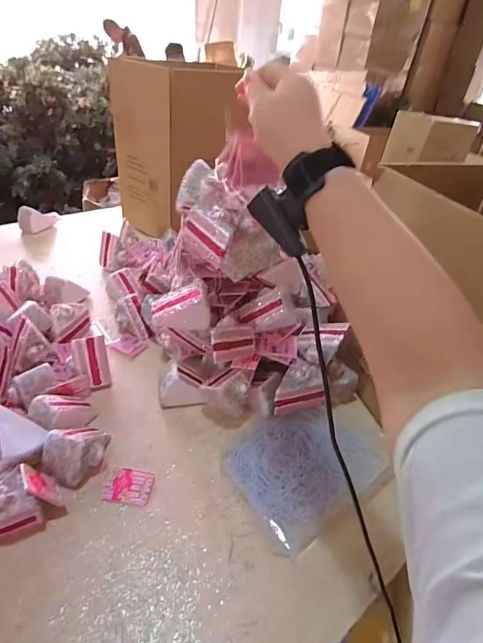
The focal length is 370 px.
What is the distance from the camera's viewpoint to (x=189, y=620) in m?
0.391

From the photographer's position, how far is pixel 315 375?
1.870 feet

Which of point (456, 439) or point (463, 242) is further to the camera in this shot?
point (463, 242)

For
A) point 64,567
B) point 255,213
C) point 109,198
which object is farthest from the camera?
point 109,198

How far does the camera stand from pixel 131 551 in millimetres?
437

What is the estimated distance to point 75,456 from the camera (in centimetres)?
46.8

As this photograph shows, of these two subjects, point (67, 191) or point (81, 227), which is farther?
point (67, 191)

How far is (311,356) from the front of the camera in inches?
23.44

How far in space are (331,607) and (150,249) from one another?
770 millimetres

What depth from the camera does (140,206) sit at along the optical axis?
3.393ft

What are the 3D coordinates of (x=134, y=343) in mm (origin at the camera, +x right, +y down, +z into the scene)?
(-205, 42, 711)

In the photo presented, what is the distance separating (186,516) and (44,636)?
0.575ft

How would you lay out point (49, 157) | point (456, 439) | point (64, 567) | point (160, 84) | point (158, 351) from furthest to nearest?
point (49, 157), point (160, 84), point (158, 351), point (64, 567), point (456, 439)

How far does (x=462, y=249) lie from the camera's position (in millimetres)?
425

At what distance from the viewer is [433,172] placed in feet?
2.863

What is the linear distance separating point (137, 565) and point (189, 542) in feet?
0.207

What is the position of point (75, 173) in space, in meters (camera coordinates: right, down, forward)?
(-0.990, -0.886, 2.224)

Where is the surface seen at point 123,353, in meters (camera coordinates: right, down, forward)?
(-0.220, 0.059, 0.691)

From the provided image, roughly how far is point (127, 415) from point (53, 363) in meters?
0.160

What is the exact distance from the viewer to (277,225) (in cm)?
35.0

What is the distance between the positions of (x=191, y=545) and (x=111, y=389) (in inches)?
11.01

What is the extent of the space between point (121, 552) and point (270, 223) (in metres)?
0.406
